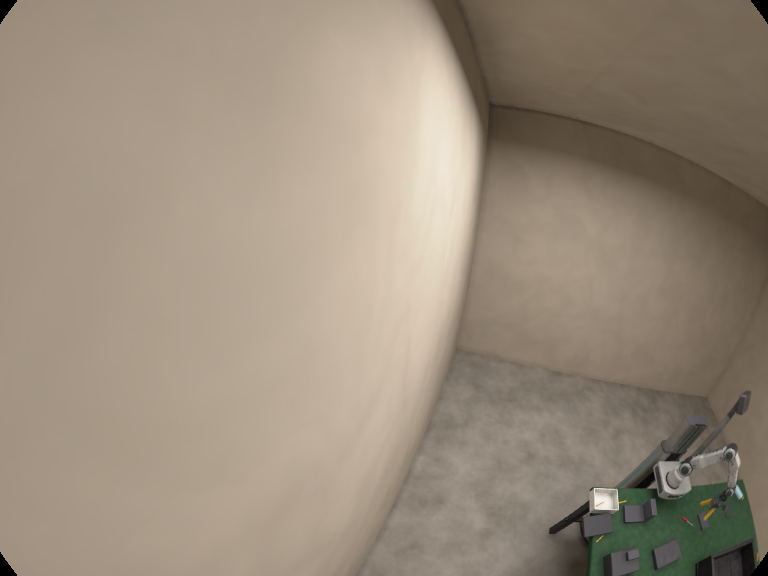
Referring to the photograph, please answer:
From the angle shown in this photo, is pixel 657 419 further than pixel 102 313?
Yes

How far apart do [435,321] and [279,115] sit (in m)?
1.159

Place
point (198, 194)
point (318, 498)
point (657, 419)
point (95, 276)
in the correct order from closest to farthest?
point (95, 276), point (198, 194), point (318, 498), point (657, 419)

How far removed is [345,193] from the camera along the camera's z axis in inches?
13.40

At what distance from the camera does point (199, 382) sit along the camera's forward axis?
0.186 metres

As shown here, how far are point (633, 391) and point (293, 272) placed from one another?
4.460 m

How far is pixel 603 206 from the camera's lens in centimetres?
220.1

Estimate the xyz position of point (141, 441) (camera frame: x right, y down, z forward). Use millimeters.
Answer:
(-179, 114, 130)

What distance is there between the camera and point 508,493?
1.780 meters

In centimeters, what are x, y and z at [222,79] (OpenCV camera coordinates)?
(-11.7, -15.1, 14.0)

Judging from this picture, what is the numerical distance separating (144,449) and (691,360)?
4.999m

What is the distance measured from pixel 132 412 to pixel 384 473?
1164 mm

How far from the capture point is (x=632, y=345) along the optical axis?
2.537 m

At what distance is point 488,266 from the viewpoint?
3.018 meters

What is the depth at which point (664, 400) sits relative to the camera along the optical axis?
230.7 cm

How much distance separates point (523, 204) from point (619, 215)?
43.84 inches

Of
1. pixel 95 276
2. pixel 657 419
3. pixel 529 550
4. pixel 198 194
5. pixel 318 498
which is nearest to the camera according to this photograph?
pixel 95 276

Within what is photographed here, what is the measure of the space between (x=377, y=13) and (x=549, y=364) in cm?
387.2

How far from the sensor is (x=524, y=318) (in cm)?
307.1

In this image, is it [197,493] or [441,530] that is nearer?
[197,493]

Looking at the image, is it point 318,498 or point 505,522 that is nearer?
point 318,498

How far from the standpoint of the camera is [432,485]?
75.86 inches

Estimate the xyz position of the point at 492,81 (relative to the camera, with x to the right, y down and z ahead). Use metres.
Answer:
(0.792, -1.507, 1.556)
